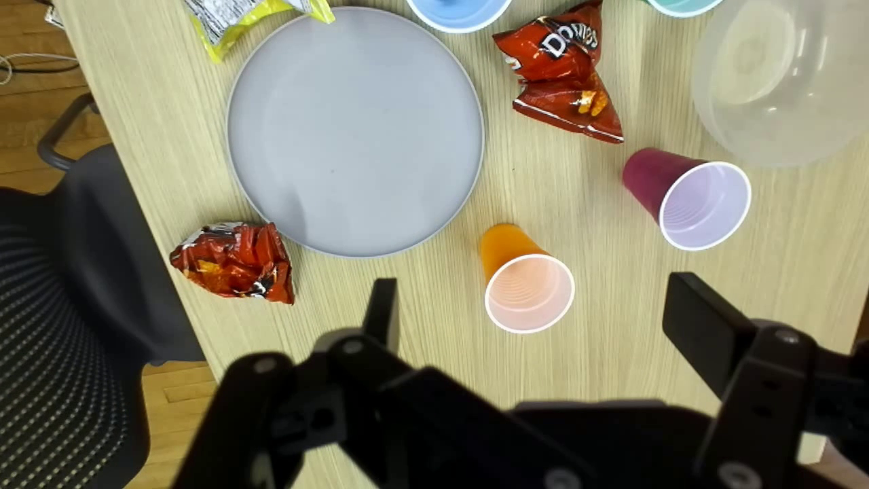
The width across the red chip bag located at (234, 261) works out to 3 inches.
As the crow flies, the purple cup located at (652, 180) to the grey plate located at (356, 136) is 12 inches.
The longest measurement of the red chip bag located at (234, 261) is around 5 inches.
The distance from the camera to the red chip bag located at (234, 261) is 20 inches.
Measured point to point, the upright orange cup located at (499, 254) and the red chip bag located at (234, 261) are 11 inches apart.
The distance from the camera to the upright orange cup located at (499, 254) is 21 inches.
